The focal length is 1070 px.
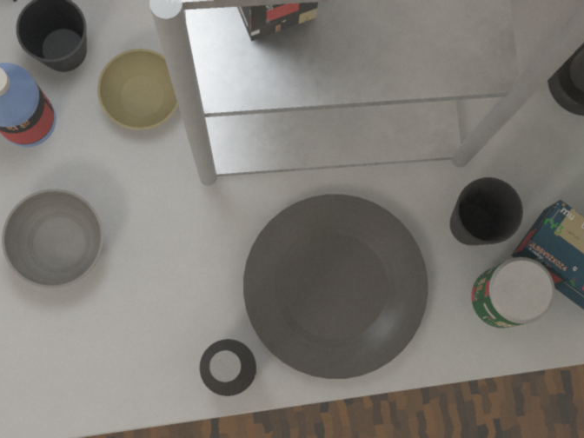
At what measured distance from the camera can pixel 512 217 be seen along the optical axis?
48.06 inches

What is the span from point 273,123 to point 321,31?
11.71 inches

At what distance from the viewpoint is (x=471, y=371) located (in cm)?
127.2

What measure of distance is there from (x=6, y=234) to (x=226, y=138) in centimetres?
28.0

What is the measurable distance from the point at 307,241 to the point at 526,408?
2.570 ft

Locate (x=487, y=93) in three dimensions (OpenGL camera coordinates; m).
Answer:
(0.185, 0.119, -1.004)

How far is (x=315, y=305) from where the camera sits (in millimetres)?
1274

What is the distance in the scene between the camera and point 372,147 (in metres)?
1.29

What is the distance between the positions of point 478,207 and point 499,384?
68.2 centimetres

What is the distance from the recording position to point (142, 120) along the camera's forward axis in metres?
1.30

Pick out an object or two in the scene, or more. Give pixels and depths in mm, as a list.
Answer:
- bowl (136, 89): 1306 mm
- cup (53, 33): 1314 mm
- can (513, 293): 1176 mm

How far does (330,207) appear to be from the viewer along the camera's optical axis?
1.28 meters

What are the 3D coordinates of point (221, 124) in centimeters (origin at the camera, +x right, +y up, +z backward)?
(-8.6, 11.4, -129.2)

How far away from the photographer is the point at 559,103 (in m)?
1.32

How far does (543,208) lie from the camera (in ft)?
4.28
